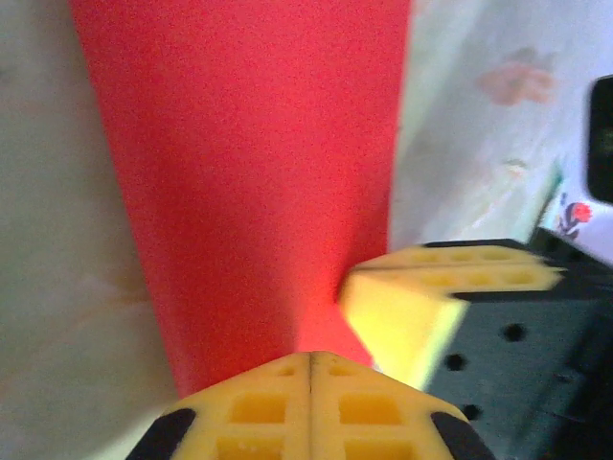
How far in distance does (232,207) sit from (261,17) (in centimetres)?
3.8

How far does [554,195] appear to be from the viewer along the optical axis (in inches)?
16.32

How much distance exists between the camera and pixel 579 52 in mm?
290

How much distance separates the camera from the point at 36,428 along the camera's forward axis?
0.067 metres

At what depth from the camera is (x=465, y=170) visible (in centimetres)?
18.6

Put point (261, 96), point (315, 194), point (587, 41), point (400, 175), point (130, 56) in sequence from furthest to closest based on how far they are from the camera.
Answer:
point (587, 41)
point (400, 175)
point (315, 194)
point (261, 96)
point (130, 56)

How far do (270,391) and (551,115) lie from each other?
1.042 feet

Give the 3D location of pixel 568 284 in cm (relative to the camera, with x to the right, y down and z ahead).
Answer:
(7.4, 1.5, 10.6)

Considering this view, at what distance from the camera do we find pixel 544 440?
0.112m

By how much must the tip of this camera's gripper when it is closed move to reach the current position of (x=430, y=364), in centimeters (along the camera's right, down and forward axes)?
(3.4, 0.8, 1.0)

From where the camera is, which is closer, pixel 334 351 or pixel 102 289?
pixel 102 289

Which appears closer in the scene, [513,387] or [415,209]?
[513,387]

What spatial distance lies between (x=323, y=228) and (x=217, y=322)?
40mm

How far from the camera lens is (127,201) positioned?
0.213 ft

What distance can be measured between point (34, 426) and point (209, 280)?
40 mm

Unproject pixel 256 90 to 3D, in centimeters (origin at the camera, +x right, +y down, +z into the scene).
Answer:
(-1.0, -2.9, 7.7)

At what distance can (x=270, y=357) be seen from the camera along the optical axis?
0.112 m

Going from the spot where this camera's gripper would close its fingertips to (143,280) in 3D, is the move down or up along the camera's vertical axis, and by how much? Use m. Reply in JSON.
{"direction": "up", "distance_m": 0.020}

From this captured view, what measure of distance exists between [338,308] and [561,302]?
0.218 feet

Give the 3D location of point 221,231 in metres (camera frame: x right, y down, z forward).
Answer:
(-0.019, 0.000, 0.083)

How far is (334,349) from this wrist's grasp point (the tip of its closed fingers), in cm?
4.9

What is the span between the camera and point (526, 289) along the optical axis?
0.104 metres

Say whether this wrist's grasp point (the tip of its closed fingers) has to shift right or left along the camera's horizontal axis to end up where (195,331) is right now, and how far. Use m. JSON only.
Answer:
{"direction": "left", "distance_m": 0.026}

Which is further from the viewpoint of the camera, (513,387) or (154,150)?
(513,387)

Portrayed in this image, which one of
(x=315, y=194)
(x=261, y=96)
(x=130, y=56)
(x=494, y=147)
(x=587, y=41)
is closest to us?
(x=130, y=56)

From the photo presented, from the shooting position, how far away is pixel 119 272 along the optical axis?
0.069 m
